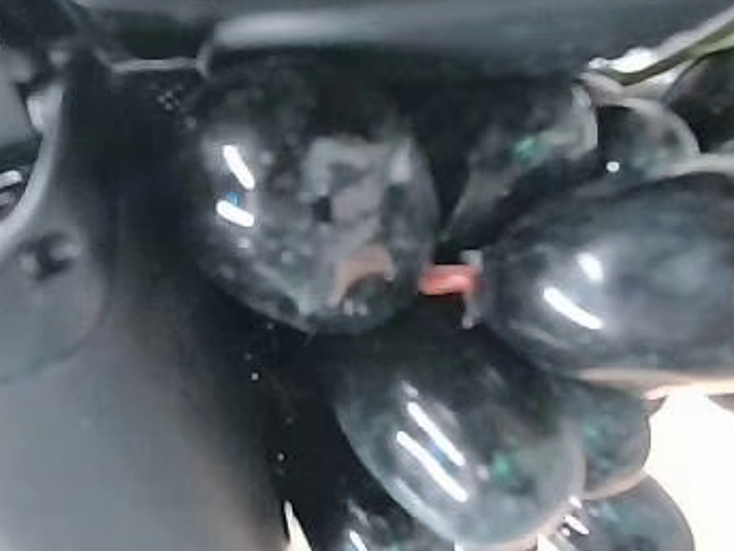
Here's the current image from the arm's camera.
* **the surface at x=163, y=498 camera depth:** 7.3 centimeters
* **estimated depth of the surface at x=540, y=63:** 7.4 centimeters
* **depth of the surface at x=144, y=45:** 6.3 centimeters
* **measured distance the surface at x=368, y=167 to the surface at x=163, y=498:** 4.5 centimeters
